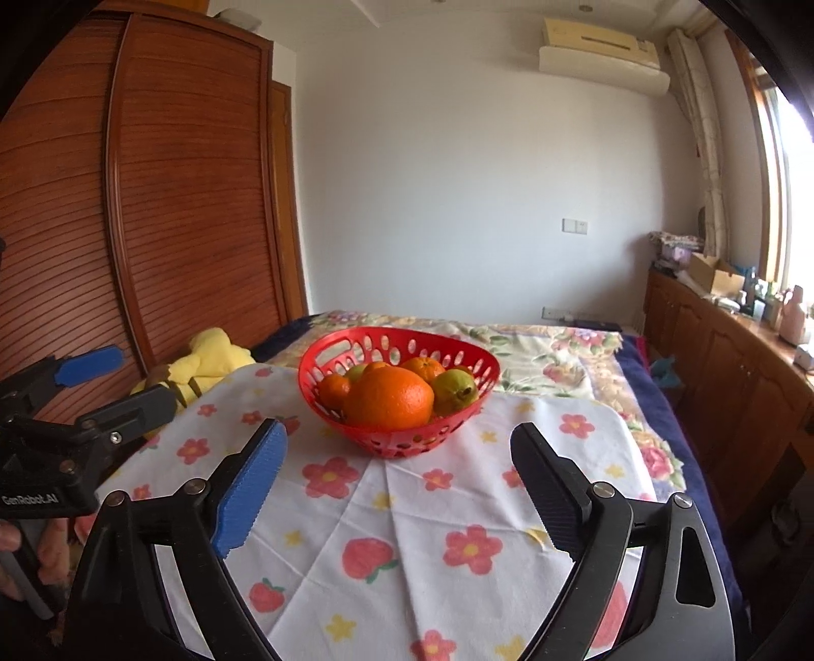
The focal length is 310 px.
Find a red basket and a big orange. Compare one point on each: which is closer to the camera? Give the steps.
Red basket: pixel (349, 347), depth ≈ 46.1 cm
Big orange: pixel (388, 400), depth ≈ 28.5 cm
Compare the depths: 28.5 < 46.1
Answer: big orange
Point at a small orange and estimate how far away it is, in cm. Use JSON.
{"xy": [428, 368], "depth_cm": 38.6}
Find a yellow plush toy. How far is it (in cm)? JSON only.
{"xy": [213, 359], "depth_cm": 68.1}
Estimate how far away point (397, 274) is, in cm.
219.6
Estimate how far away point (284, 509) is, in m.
0.285
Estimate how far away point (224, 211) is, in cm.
93.8
